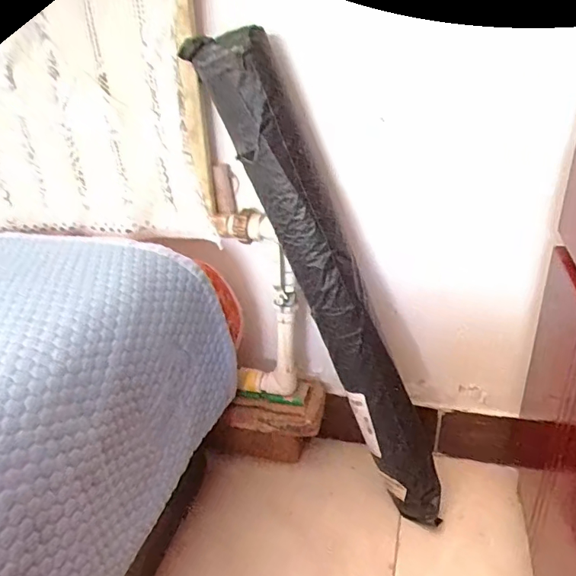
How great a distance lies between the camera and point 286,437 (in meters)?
0.94

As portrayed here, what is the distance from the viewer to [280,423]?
87.2cm

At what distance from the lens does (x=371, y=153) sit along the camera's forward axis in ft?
2.41

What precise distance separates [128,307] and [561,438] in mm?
760

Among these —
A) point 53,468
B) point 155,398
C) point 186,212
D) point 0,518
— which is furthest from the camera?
point 186,212

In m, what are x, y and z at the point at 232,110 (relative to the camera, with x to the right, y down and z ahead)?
(-0.074, -0.237, 0.655)

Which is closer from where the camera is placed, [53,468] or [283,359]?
[53,468]

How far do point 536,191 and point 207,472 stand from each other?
28.26 inches

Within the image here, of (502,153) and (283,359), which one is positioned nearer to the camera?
(502,153)

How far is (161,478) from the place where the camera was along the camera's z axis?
64.5 cm

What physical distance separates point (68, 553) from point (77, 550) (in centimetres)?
1.2

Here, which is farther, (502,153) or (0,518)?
(502,153)

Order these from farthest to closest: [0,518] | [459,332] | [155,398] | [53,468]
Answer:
[459,332], [155,398], [53,468], [0,518]

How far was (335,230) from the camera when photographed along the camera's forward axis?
69.2 centimetres

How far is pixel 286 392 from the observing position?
34.23 inches

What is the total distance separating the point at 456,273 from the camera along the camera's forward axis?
0.84m

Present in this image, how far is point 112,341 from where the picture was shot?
1.834ft

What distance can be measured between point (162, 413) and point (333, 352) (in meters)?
0.27

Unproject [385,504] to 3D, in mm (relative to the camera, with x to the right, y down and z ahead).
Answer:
(173, 384, 873)

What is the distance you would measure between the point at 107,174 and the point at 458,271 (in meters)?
0.60

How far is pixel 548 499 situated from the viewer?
0.73 m

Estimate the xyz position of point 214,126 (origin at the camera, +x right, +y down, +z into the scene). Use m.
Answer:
(-0.113, -0.248, 0.752)

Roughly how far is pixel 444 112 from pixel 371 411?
46.6 centimetres
